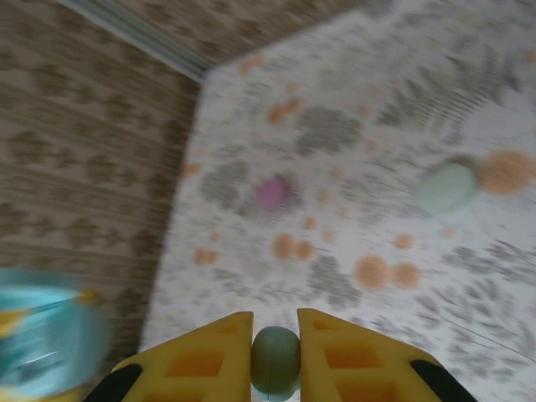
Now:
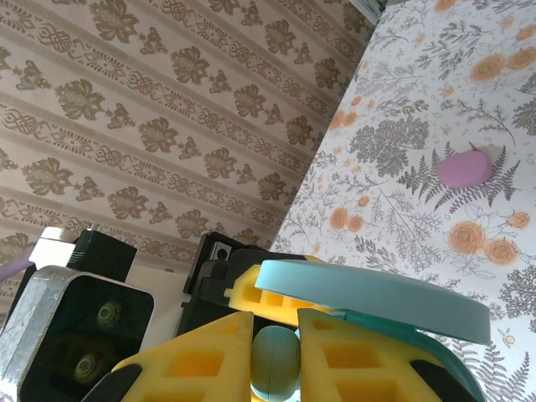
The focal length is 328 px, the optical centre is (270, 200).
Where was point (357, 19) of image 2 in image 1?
[190, 84]
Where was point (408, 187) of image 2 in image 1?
[242, 216]
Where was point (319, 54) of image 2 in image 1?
[161, 117]
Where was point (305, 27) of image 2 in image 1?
[141, 97]
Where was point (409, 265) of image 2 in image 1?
[252, 281]
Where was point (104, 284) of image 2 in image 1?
moved
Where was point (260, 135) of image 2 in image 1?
[120, 198]
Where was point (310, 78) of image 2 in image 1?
[157, 139]
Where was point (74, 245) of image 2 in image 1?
out of view
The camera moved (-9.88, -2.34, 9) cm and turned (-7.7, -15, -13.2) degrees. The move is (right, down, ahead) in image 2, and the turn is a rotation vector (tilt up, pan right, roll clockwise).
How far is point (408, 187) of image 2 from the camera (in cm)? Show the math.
In image 1: (242, 216)
Lens distortion: small
With the camera's turn undone = (242, 216) rotated by (7.7, 15, 13.2) degrees = (330, 175)
Parallax in x = 330 - 408 = -78 px
Pixels from centre = 330 - 270 = 60 px
Depth = (focal length · move right - pixels from centre · move ahead) / parallax = (328 · (-9.88) - 60 · 9) / (-78) = (-3240.64 - 540) / (-78) = -3780.64 / (-78) = 48.5 cm
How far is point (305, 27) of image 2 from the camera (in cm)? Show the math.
In image 1: (141, 97)
Lens distortion: small
With the camera's turn undone = (141, 97) rotated by (7.7, 15, 13.2) degrees = (259, 36)
Parallax in x = 259 - 305 = -46 px
Pixels from centre = 259 - 270 = -11 px
Depth = (focal length · move right - pixels from centre · move ahead) / parallax = (328 · (-9.88) - (-11) · 9) / (-46) = (-3240.64 - (-99)) / (-46) = -3141.64 / (-46) = 68.3 cm
